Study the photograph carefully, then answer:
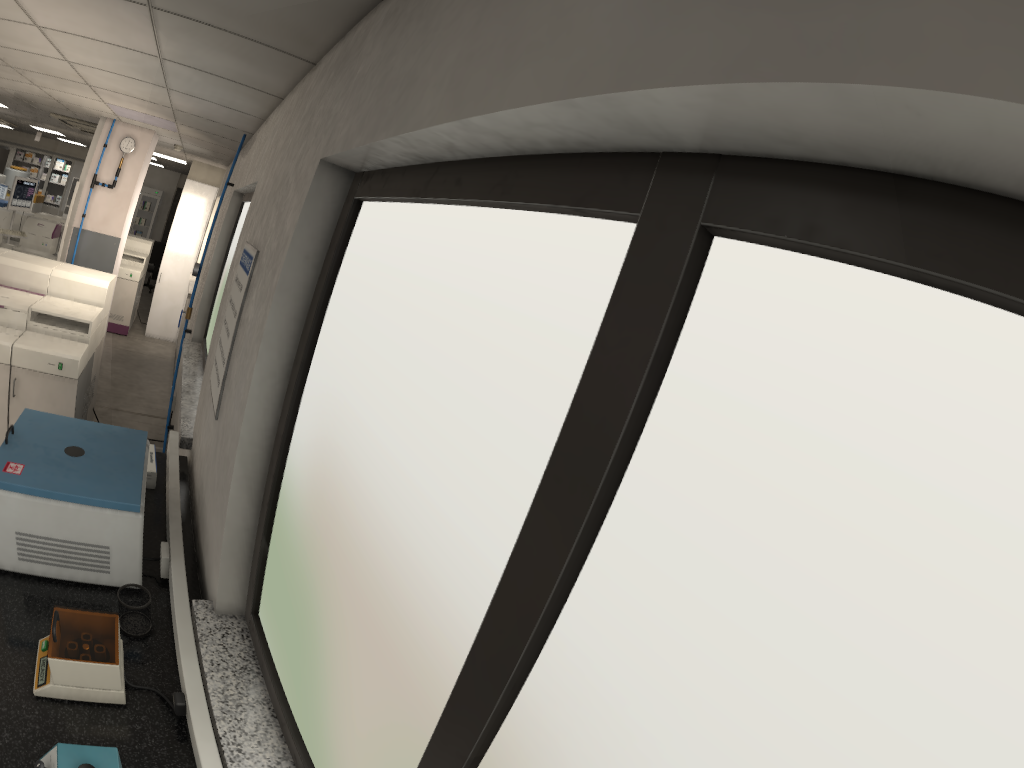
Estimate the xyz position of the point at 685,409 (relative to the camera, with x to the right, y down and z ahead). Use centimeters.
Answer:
(10.3, 1.5, 29.0)

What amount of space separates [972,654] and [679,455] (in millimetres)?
200

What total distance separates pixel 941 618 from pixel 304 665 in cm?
82.9

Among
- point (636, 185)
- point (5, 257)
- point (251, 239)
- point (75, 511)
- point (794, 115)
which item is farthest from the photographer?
point (5, 257)

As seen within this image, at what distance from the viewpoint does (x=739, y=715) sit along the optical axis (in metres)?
0.218

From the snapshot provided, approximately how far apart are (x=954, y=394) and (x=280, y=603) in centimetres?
98.3

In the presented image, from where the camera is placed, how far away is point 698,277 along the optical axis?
29.4cm

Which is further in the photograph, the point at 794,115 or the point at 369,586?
the point at 369,586

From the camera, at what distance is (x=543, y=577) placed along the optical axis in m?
0.325

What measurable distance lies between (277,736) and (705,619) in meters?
0.855

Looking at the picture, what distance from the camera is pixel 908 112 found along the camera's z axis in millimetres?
141

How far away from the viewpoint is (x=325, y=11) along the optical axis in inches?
35.18

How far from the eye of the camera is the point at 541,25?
326mm

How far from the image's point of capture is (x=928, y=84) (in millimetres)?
121

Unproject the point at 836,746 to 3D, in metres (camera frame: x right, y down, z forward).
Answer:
(0.162, 0.181, 0.172)

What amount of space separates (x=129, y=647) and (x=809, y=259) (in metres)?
1.309

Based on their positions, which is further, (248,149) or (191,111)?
(248,149)

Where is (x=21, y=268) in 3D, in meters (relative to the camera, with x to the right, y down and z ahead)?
(-3.196, -0.753, 2.166)

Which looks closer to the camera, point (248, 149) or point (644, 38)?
point (644, 38)

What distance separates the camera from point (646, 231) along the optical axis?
310 mm

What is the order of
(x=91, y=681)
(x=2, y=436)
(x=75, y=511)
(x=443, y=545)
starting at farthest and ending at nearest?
(x=2, y=436) > (x=75, y=511) > (x=91, y=681) > (x=443, y=545)

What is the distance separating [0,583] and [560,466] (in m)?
1.336

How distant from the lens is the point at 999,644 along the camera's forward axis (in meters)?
0.129
